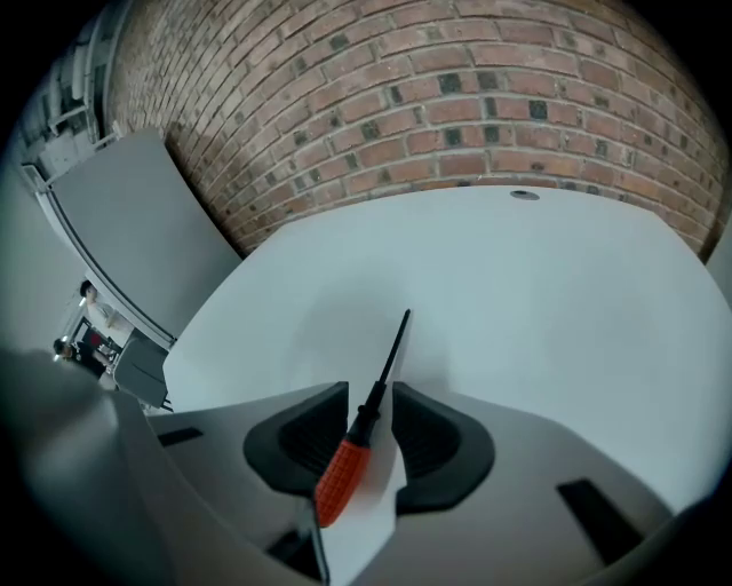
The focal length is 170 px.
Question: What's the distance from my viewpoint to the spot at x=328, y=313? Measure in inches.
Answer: 7.8 in

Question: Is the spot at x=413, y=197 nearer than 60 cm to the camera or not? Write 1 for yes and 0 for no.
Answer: 1

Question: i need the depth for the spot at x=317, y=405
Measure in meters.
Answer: 0.077 m

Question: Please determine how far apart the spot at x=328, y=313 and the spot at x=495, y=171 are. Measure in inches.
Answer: 18.5 in

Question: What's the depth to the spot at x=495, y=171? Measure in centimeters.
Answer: 28.8 cm

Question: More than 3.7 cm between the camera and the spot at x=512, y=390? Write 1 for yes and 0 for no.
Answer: 1

